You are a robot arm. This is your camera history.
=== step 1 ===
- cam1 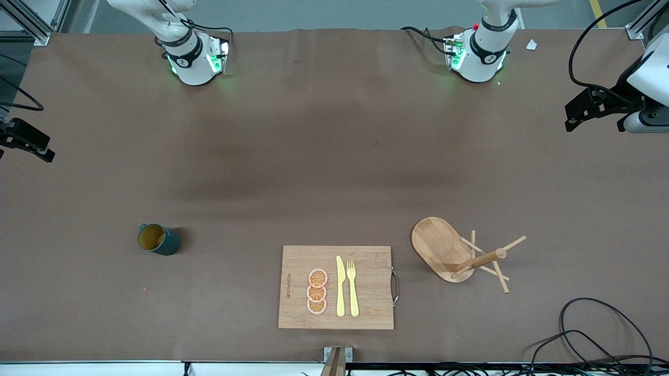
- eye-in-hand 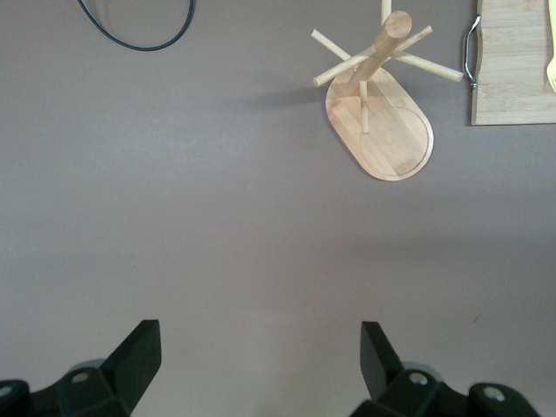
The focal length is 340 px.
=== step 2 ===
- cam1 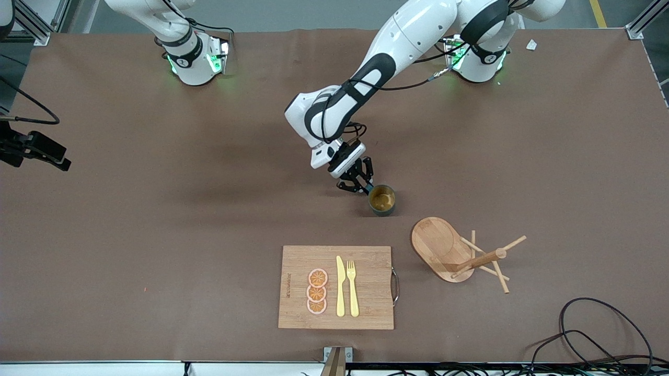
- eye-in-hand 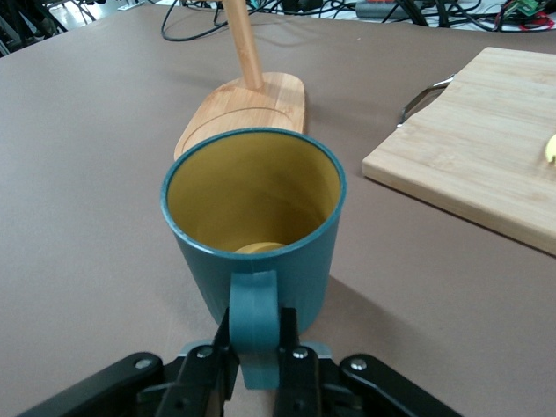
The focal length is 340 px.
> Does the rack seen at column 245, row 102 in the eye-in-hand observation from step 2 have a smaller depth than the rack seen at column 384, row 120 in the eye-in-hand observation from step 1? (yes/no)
yes
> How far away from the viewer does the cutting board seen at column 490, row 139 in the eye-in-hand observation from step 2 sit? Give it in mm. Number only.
270
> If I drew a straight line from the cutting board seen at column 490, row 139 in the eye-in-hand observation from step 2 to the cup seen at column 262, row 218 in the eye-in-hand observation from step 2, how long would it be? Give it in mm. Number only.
199
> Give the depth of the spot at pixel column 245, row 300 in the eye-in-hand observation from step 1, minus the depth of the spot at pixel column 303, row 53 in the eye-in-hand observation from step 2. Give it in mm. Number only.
145
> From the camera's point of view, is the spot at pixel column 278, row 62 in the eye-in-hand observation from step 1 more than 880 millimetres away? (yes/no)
no
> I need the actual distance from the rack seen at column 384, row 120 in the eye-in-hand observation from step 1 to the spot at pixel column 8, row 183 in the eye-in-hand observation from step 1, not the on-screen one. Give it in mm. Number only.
715
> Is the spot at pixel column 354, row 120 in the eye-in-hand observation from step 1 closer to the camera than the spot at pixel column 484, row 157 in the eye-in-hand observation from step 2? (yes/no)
no
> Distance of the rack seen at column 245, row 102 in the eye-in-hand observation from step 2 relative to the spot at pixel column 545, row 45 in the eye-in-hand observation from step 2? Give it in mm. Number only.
353
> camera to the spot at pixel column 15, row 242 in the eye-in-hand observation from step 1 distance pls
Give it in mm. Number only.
671
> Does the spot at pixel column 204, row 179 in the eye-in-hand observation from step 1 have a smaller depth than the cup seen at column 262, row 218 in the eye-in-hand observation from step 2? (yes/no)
no
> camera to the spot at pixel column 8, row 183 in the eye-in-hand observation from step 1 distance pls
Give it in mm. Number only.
656
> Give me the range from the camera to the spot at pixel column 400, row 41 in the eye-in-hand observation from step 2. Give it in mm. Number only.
476
